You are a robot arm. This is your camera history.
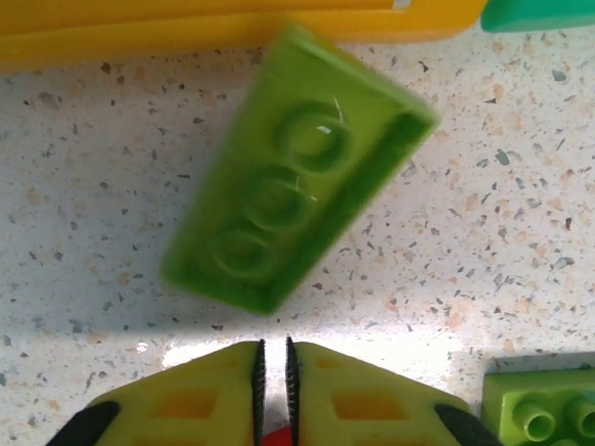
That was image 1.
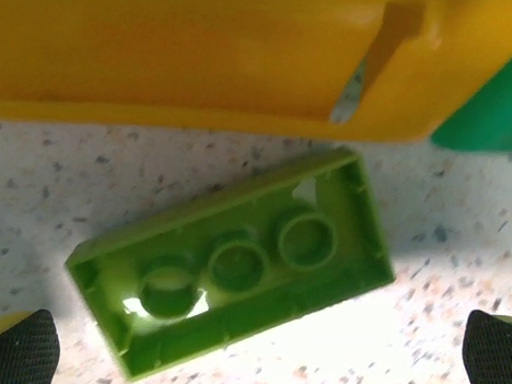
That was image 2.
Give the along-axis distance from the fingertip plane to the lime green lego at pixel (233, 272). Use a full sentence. In the gripper's forward direction, the gap from the tips to the lime green lego at pixel (233, 272) measures 0.4 inches.
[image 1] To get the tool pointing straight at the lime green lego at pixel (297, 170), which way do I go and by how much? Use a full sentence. The end effector points straight at the lime green lego at pixel (297, 170) after shifting 0.2 inches to the right and 1.7 inches up.
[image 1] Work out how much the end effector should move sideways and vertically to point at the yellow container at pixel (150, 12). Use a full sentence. Aligning the claw with the yellow container at pixel (150, 12) in the gripper's own frame takes 0.9 inches to the left and 2.9 inches up.
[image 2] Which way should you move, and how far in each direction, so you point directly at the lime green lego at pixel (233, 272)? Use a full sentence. To center the lime green lego at pixel (233, 272) on the tool axis, the gripper moves 0.3 inches to the left and 0.3 inches up.
